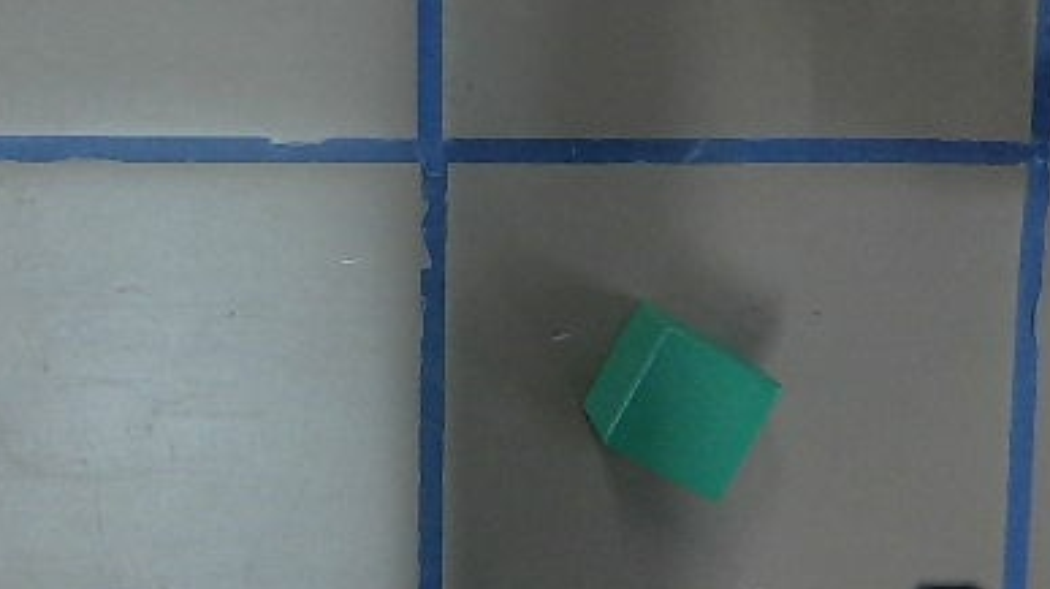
Jaw opening for the green block at pixel <674, 405> (mm)? Tell me briefly.
=> The physical width of the green block at pixel <674, 405> comes out to 60 mm.
What's the distance from my viewpoint to the green block at pixel <674, 405> (mm)? Tell me briefly.
=> In this image, the depth of the green block at pixel <674, 405> is roughly 452 mm.
